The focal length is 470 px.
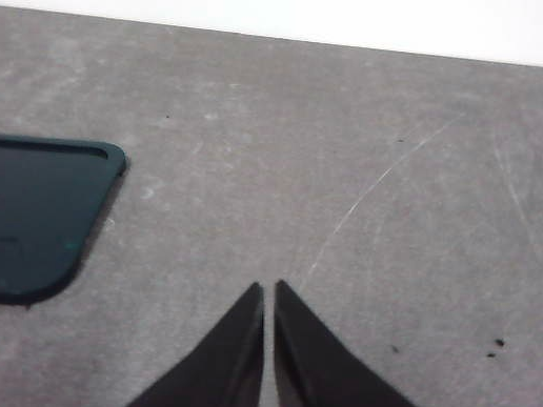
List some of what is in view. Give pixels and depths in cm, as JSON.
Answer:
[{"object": "flat glossy black tray", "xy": [6, 218], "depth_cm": 30.0}]

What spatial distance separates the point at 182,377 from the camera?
0.261ft

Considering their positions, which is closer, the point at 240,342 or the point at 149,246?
the point at 240,342

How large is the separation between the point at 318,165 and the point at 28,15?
0.486 meters

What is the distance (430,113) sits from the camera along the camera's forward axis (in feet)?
1.696

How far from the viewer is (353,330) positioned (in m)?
0.264

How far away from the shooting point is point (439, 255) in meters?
0.324

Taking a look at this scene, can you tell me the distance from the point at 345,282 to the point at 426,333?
5.3 cm

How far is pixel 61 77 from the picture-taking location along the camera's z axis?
48.6 cm

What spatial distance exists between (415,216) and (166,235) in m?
0.183

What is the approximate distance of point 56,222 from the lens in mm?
303

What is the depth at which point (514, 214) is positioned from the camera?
375 mm

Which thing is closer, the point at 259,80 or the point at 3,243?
the point at 3,243

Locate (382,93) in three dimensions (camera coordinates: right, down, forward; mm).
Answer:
(129, -128, 548)

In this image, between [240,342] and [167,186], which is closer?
[240,342]

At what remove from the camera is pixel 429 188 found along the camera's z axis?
0.391m

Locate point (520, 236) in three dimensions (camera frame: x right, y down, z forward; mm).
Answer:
(182, 24, 352)

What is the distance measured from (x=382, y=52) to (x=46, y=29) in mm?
452
